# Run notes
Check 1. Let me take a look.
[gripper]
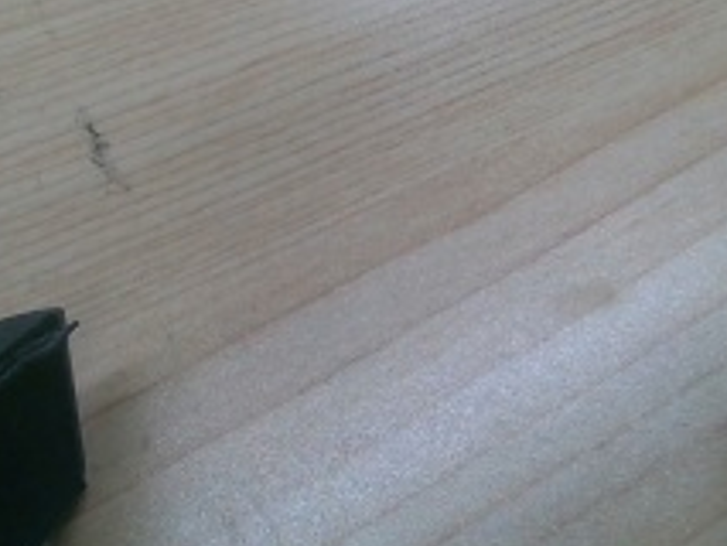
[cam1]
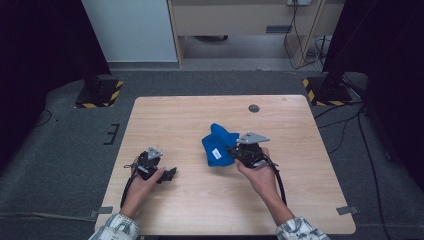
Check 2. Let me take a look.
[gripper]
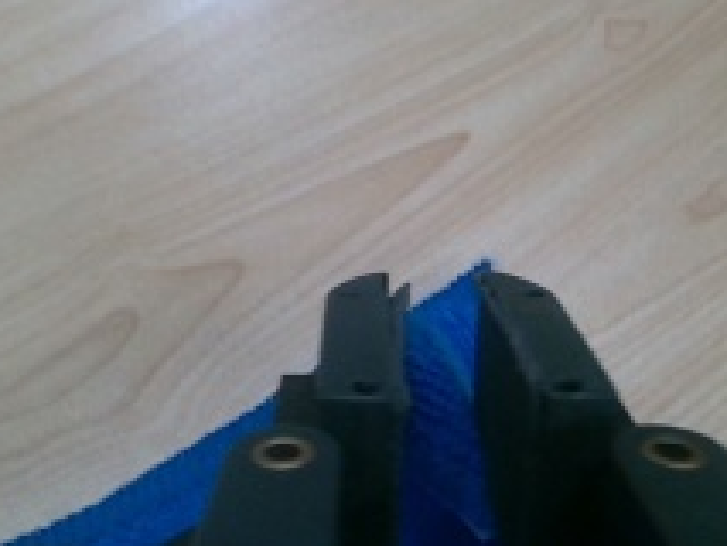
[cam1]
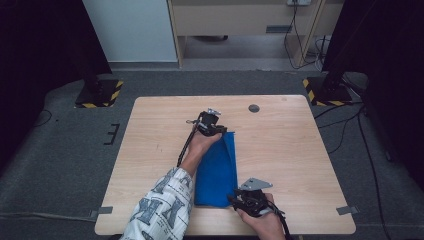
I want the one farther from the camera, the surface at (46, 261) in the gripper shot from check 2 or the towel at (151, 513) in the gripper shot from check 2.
The surface at (46, 261) in the gripper shot from check 2.

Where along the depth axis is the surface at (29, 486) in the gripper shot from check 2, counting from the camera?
133 millimetres.

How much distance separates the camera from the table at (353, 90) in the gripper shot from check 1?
125 millimetres.

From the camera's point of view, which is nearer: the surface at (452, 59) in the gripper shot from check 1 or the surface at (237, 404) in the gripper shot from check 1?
The surface at (237, 404) in the gripper shot from check 1.

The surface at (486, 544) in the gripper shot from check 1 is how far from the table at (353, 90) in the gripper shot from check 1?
75 millimetres.

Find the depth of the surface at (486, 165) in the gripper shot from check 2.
193 millimetres.

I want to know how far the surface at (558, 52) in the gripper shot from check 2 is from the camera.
221 millimetres.

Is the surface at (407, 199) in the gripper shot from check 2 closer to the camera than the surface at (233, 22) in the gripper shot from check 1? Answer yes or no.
No.

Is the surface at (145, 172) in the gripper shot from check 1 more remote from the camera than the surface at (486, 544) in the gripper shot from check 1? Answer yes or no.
Yes.

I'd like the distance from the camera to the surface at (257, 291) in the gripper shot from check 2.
162 millimetres.

